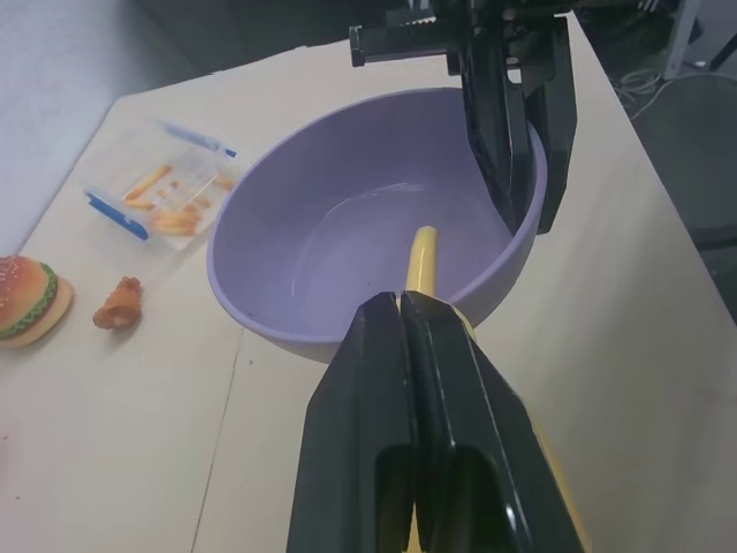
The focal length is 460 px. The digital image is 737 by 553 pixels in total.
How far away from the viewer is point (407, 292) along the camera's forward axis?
0.090 m

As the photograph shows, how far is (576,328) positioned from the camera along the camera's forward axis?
29.4cm

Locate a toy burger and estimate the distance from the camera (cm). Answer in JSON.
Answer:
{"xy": [29, 297], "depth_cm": 44.2}

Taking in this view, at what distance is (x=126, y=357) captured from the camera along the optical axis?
414 millimetres

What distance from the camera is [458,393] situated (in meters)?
0.061

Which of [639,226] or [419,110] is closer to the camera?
[419,110]

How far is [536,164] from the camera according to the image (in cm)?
14.6

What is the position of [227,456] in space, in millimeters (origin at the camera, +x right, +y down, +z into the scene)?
(-100, 128, 324)

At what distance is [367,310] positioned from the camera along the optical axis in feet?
0.258

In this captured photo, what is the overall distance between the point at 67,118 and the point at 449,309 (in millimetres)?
824

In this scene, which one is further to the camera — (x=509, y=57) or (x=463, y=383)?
(x=509, y=57)

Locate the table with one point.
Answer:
[128,462]

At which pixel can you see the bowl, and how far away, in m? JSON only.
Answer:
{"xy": [347, 247], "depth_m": 0.213}

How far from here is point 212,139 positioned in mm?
490

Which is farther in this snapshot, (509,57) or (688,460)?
(688,460)

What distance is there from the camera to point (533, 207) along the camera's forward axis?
0.130 metres

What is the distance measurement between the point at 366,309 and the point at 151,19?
3.321 ft

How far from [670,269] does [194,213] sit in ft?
1.411

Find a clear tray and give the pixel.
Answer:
(162, 196)

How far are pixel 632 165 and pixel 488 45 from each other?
0.870ft

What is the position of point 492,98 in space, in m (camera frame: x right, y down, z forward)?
(0.044, -0.064, 0.161)
